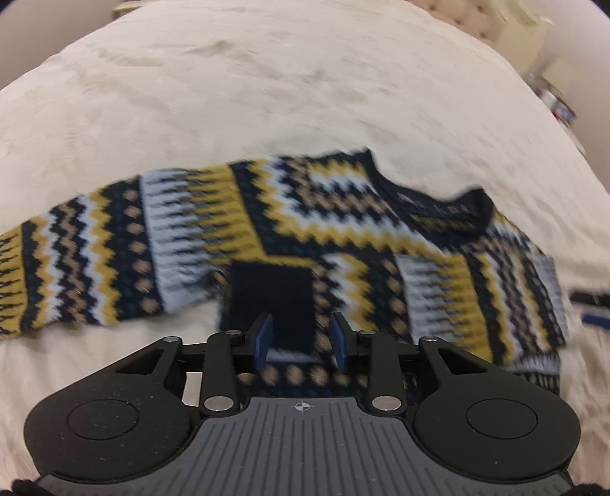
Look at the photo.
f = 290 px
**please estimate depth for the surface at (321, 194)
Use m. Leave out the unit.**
0.249

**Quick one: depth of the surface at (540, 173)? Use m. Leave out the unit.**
0.391

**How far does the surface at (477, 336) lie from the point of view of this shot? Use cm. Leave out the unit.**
20.9

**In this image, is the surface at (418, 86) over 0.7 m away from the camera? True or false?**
false

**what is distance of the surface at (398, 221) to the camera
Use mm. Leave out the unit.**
246

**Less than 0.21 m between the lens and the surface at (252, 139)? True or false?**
false

